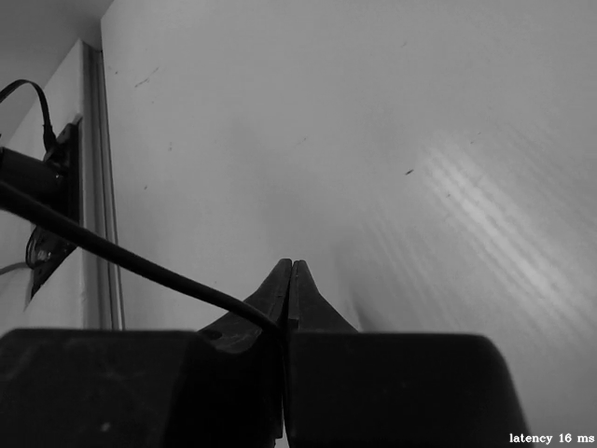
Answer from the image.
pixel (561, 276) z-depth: 119 mm
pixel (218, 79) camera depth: 288 mm
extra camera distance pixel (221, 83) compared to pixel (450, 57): 114 mm
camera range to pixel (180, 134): 297 mm
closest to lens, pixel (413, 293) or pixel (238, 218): pixel (413, 293)
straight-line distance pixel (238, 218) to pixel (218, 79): 131 mm
